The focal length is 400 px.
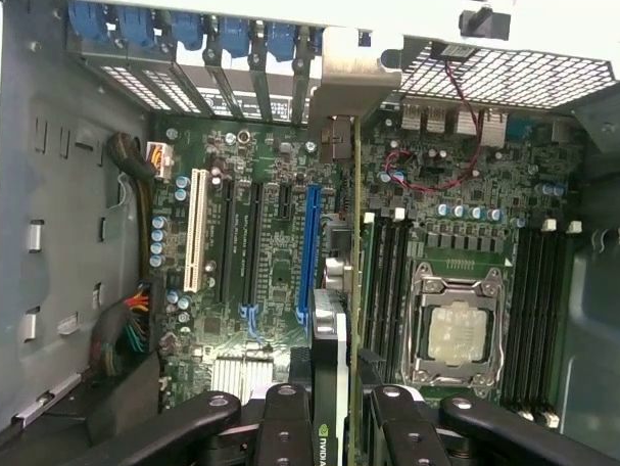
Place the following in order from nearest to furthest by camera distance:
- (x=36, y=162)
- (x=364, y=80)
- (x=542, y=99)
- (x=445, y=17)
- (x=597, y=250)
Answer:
1. (x=364, y=80)
2. (x=445, y=17)
3. (x=36, y=162)
4. (x=542, y=99)
5. (x=597, y=250)

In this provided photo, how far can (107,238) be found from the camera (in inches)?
9.47

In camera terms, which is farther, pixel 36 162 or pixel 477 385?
pixel 477 385

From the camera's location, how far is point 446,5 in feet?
0.48

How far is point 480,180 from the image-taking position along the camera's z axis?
30.2cm

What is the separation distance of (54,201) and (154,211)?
10.6 cm

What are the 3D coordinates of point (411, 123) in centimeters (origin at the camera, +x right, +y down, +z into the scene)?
(7.1, -7.7, 28.1)

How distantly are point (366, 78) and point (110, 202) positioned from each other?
0.19m

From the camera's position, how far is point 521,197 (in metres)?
0.30

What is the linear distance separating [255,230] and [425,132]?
144 millimetres

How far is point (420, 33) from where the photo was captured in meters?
0.15

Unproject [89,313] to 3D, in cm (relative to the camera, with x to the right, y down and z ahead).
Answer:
(-12.4, 4.5, 22.4)

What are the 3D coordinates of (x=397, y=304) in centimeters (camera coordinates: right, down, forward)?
(6.6, 5.3, 30.0)

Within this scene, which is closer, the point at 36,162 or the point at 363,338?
the point at 36,162

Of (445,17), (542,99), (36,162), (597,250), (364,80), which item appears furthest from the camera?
(597,250)

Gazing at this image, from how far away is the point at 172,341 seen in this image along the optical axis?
11.48 inches

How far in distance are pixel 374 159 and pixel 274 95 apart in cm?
10.1

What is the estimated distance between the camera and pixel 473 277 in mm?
304

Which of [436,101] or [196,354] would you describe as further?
[196,354]

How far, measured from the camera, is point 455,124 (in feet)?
0.91

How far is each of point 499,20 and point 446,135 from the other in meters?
0.15

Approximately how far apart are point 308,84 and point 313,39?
0.02 m

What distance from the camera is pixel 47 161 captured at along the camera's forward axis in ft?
0.57
